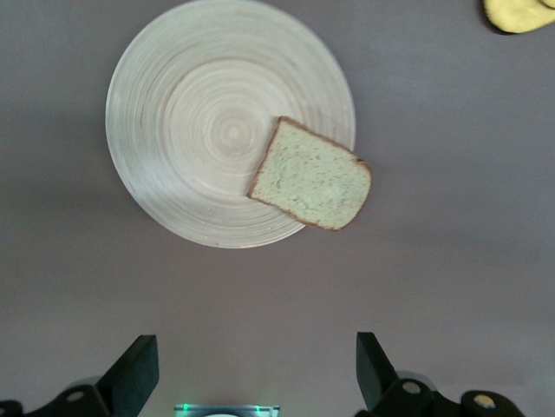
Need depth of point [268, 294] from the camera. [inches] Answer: Approx. 21.6 in
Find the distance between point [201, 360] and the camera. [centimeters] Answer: Approx. 58.4 cm
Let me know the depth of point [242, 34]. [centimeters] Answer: Approx. 39.1 cm
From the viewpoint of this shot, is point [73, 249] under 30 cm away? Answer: No
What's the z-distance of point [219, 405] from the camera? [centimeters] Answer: Approx. 62.6 cm
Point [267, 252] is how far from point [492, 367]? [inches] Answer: Approx. 20.7 in
